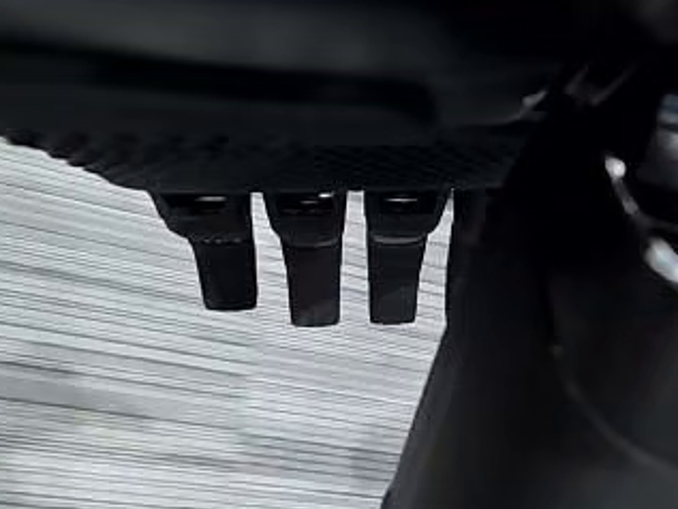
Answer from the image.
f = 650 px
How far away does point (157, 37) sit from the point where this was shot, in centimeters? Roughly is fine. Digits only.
6

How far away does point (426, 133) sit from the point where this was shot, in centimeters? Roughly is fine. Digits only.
7

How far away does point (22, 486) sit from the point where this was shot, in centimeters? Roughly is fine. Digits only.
58

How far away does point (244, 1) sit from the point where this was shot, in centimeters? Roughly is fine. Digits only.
5

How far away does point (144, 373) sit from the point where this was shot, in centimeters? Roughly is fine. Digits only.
62

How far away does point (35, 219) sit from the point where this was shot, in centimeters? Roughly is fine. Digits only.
63

